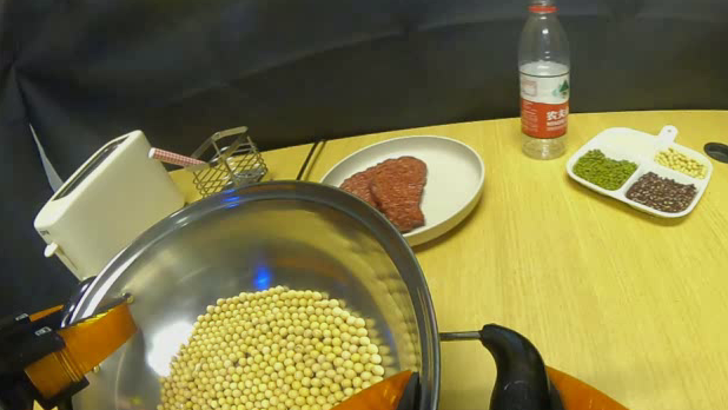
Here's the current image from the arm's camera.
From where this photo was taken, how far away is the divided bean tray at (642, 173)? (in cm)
33.9
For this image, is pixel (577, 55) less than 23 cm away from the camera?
no
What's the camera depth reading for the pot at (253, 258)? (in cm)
26.3
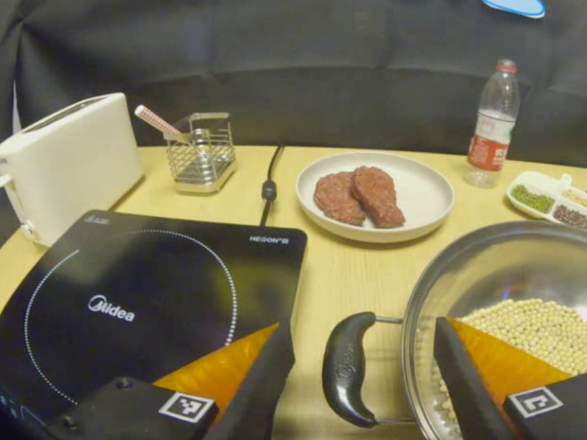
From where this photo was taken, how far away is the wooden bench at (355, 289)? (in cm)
29.2
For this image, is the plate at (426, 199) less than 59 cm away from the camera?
yes
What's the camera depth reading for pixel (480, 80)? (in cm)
45.3
